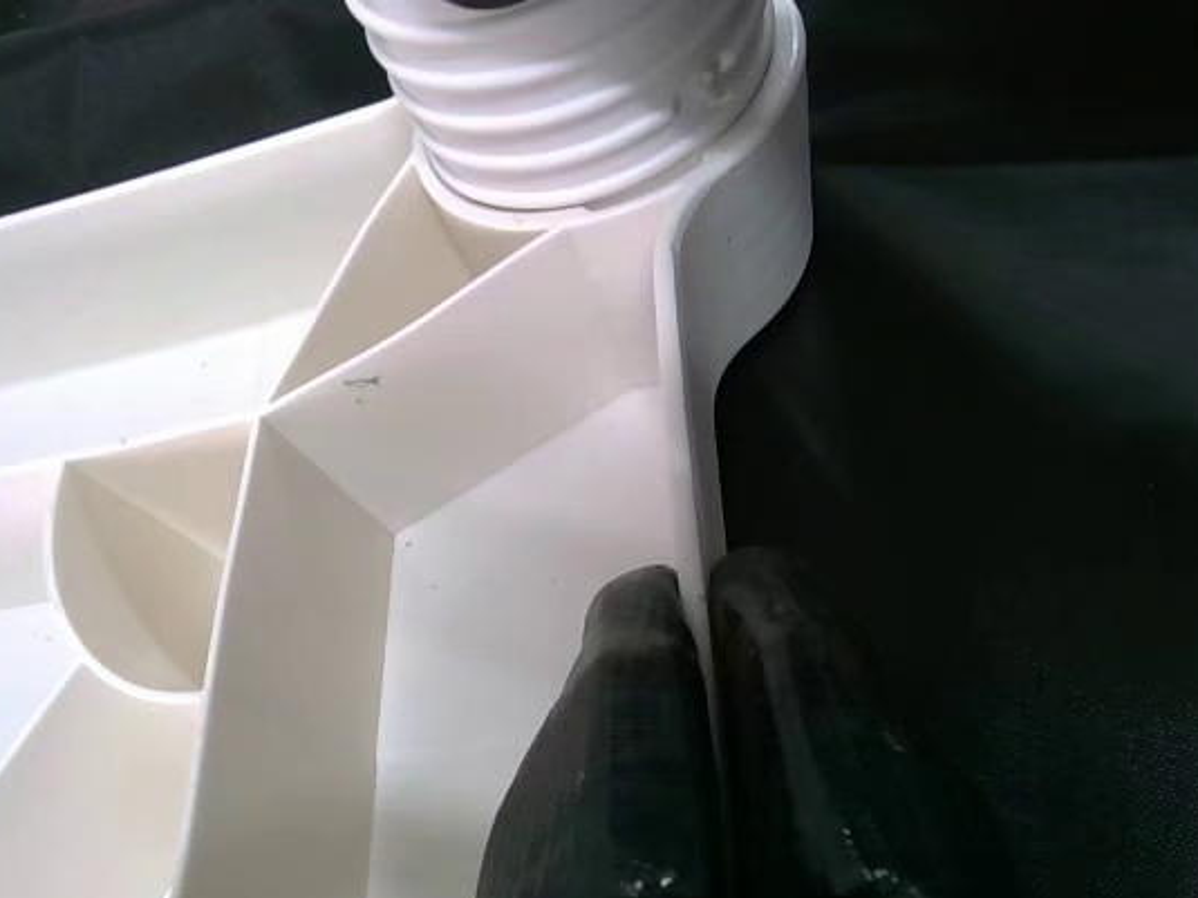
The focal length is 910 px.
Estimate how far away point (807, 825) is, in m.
0.058
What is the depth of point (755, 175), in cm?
13.2
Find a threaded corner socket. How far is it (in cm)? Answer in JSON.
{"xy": [574, 88], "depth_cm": 11.6}
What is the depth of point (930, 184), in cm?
14.1
